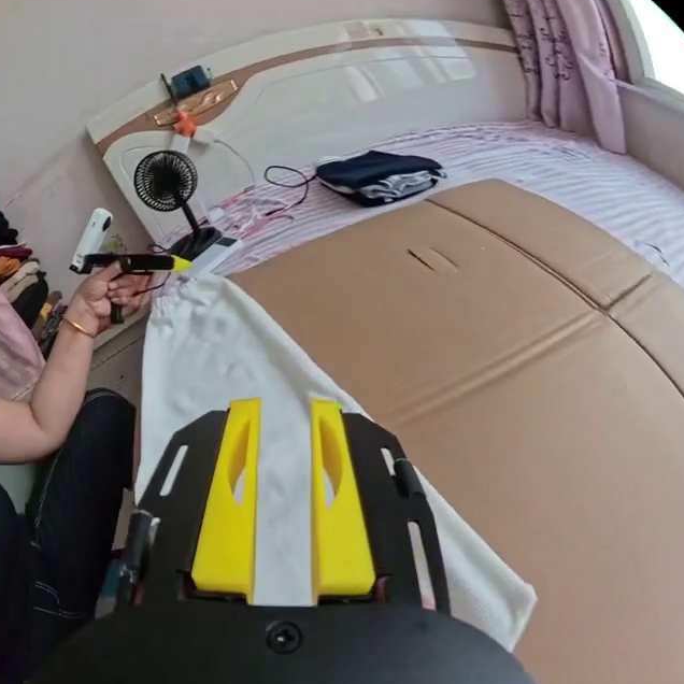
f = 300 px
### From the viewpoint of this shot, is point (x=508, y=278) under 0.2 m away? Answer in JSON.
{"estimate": false}

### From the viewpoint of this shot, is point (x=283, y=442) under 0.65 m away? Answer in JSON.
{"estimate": true}

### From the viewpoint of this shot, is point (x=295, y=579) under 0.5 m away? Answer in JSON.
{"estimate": true}

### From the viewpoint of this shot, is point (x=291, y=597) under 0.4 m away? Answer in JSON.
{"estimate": true}

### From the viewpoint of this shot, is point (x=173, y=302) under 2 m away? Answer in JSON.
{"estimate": true}

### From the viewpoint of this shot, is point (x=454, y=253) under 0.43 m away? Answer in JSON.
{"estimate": false}

